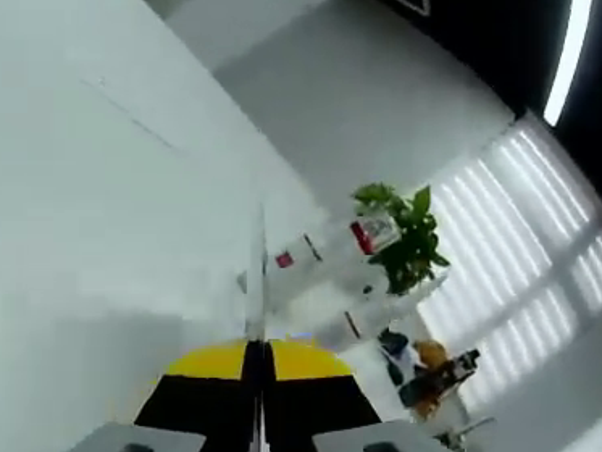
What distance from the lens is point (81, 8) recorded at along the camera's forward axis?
292 mm

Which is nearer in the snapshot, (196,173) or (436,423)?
(196,173)

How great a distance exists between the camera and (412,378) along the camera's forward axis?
960 millimetres

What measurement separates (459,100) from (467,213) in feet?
3.31

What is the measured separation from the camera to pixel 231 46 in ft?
8.72

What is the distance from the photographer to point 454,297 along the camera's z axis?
229.5cm

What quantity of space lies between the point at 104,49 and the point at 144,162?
0.17m

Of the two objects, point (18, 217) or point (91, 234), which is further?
point (91, 234)

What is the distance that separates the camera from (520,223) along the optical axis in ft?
7.40

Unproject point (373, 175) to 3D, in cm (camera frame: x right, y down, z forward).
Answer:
(59.0, -39.5, 269.9)

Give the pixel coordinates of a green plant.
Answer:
(405, 238)

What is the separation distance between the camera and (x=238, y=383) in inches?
3.21

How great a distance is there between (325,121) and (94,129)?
9.343 feet

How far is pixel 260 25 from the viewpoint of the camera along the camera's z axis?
260.7 centimetres

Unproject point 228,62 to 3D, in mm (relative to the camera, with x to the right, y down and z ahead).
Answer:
(-632, -1478, 2797)

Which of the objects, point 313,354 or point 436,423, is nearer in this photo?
point 313,354

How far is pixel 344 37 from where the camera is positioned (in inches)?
121.57

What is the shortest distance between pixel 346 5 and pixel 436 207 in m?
2.42
